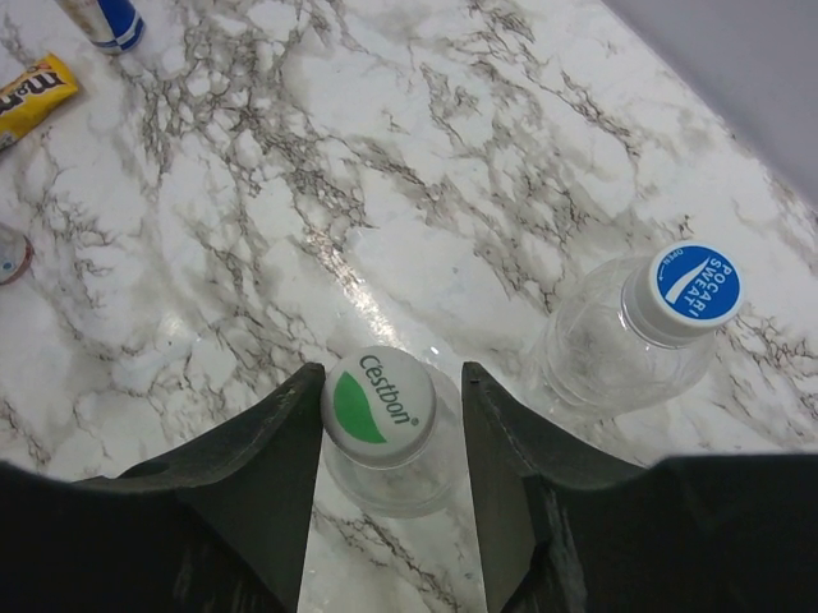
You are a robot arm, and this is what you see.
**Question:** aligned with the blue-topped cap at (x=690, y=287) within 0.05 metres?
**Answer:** no

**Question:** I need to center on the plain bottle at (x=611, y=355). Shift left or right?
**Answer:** right

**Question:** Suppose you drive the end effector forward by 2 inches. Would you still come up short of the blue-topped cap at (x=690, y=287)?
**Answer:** no

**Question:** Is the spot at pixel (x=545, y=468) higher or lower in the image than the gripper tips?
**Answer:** lower

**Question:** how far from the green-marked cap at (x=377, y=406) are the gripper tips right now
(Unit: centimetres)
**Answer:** 1.1

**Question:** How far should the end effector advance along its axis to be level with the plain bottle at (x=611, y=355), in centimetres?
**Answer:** 2.7

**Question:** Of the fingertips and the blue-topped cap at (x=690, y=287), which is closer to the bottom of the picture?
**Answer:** the fingertips

